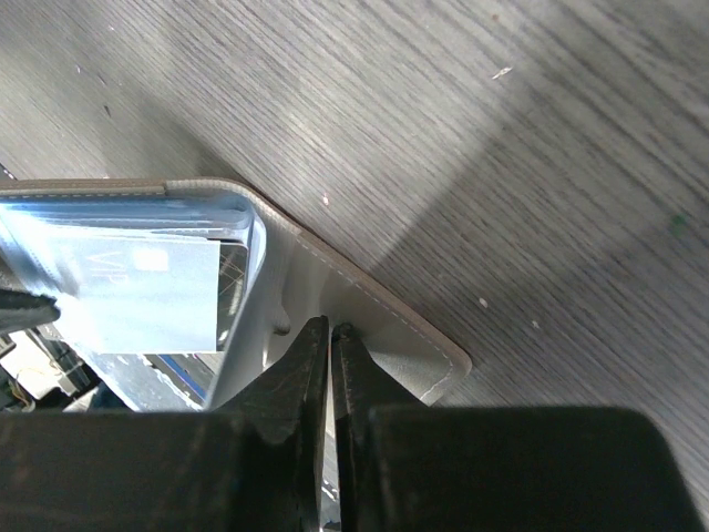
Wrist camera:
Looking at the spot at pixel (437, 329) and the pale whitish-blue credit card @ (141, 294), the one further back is the pale whitish-blue credit card @ (141, 294).
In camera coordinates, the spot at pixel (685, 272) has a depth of 76 millimetres.
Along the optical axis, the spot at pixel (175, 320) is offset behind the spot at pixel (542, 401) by 52 millimetres.
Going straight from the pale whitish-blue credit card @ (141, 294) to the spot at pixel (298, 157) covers 80 millimetres.
